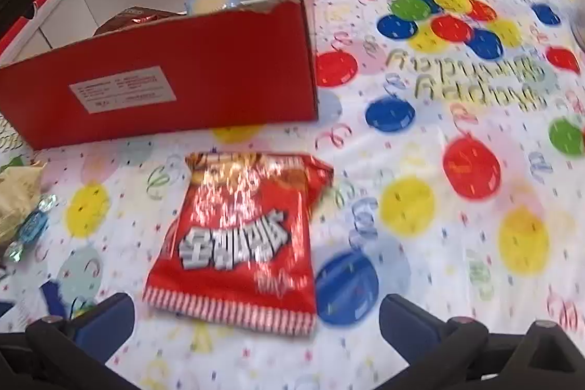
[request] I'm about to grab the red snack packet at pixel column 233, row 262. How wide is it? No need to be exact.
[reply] 83 millimetres
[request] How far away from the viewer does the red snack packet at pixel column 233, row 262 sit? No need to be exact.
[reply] 212 millimetres
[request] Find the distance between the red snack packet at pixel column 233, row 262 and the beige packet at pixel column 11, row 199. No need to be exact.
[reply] 186 millimetres
